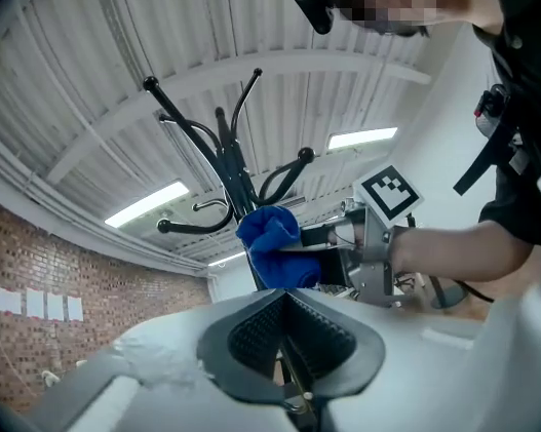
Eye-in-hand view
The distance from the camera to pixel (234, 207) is 0.23 metres.
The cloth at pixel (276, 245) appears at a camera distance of 0.17 metres.
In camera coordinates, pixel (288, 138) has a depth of 2.10 metres.
